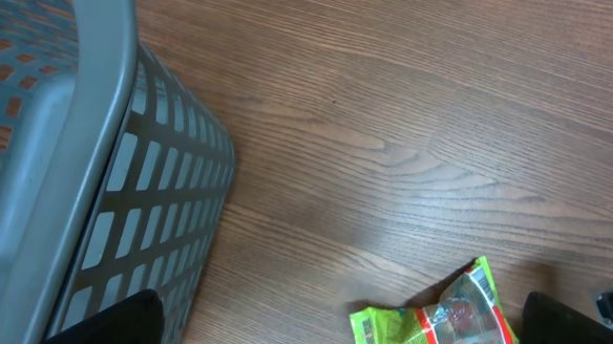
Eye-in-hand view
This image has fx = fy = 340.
[request] Exercise: find the lateral displacement from the fingertips to the packet at pixel (446, 336).
[reply] 0.109 metres right
[request] what in-plane offset gets the end effector aligned with the grey slatted basket at pixel (94, 178) in the wrist cam view
[reply] 0.076 metres left and 0.028 metres up
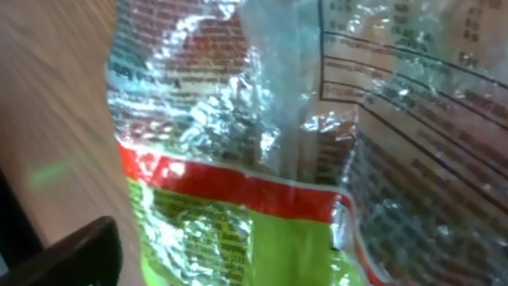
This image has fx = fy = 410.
[request] Exercise: find the lateral displacement from the fingertips to the crinkled packet at pixel (390, 93).
[reply] 0.021 metres right
